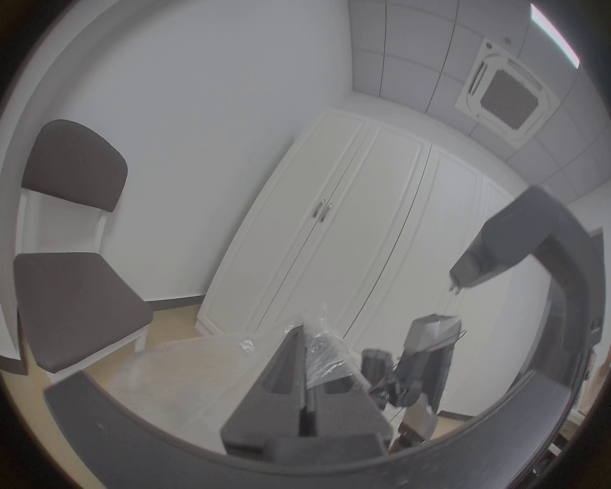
From the lens, the spot at pixel (x=293, y=99) is about 96.3 centimeters away.
From the lens, the spot at pixel (x=360, y=186) is about 81.6 centimeters away.
From the lens, the spot at pixel (x=406, y=142) is about 79.4 centimeters away.
From the lens, the spot at pixel (x=202, y=255) is about 102.2 centimeters away.
From the lens, the spot at pixel (x=207, y=185) is about 80.9 centimeters away.
